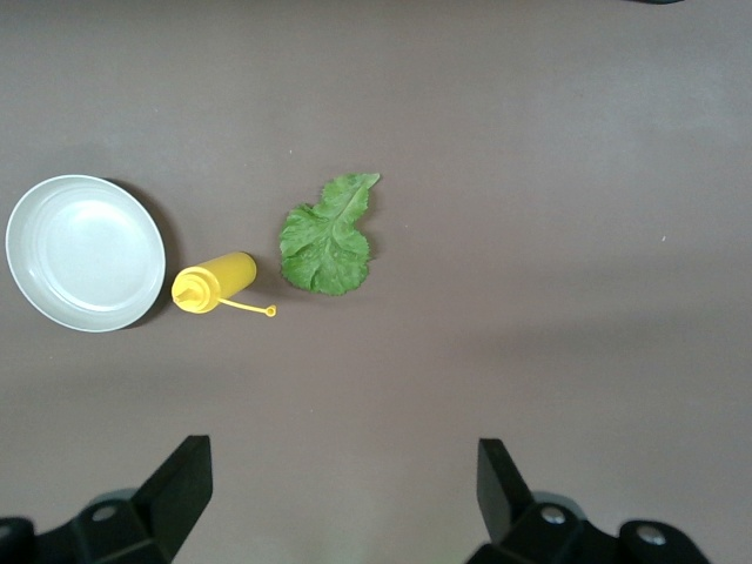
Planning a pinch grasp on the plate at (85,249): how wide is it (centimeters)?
19.9 cm
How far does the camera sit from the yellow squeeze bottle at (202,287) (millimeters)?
441 mm
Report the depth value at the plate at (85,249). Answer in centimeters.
57.8 cm
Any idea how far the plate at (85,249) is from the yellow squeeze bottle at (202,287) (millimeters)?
252 mm
